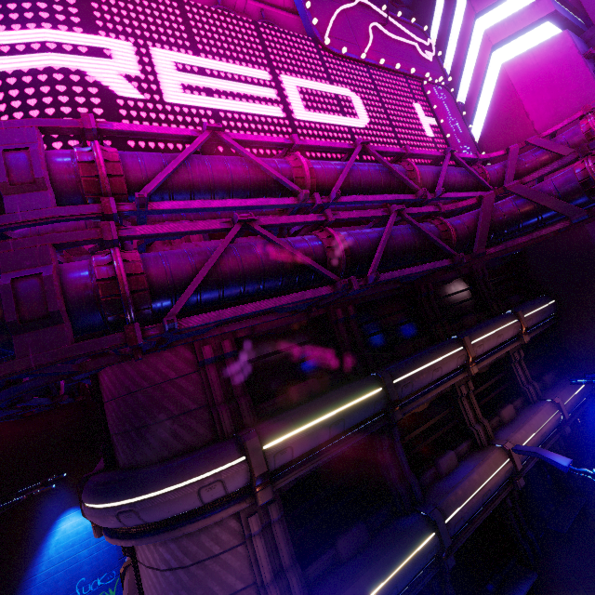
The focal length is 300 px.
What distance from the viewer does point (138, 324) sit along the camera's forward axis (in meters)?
5.06

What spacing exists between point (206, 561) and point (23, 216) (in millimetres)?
9060

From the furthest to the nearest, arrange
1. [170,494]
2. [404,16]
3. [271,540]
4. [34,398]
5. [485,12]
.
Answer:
[404,16] > [485,12] > [34,398] > [271,540] > [170,494]

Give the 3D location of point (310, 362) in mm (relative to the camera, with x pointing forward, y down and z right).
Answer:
(10703, 2325, 485)

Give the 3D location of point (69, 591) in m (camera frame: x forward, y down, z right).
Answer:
(15.27, 15.10, -11.71)

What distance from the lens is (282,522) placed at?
8.45 metres

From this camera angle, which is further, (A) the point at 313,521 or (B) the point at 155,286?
(A) the point at 313,521

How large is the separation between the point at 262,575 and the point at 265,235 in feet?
28.6

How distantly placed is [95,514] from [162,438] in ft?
7.53

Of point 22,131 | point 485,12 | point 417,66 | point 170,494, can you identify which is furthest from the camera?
point 485,12

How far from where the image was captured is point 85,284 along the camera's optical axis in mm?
5094

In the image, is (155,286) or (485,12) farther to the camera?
(485,12)

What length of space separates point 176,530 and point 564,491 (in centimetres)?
1813

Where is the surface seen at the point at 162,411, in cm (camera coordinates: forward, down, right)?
(838, 321, -381)

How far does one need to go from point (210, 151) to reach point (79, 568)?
71.5 feet

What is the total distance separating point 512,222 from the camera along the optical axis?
35.7ft

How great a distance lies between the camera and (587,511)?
44.5 ft

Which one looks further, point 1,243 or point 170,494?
point 170,494

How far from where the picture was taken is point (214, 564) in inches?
306

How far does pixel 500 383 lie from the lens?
15.2 m

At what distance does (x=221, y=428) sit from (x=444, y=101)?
20.1m

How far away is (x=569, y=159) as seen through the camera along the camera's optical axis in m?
9.67

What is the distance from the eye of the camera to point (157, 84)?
28.8ft
